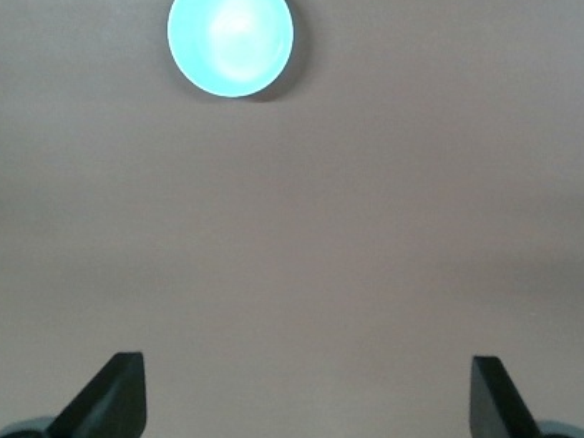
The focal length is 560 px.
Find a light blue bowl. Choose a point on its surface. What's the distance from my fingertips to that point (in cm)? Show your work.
Where the fingertips would meet: at (313, 368), depth ≈ 16.4 cm
Light blue bowl: at (229, 20), depth ≈ 55.1 cm
Forward = object depth - fingertip depth = 55.1 - 16.4 = 38.7 cm
Right of the fingertips ≈ -10.9 cm
Down from the fingertips ≈ -20.5 cm
Straight-line distance = √(forward² + right² + down²) = √(38.7² + (-10.9)² + (-20.5)²) = 45.1 cm
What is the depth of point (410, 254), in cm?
59.4
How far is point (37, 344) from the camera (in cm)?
63.0
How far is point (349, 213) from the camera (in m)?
0.589
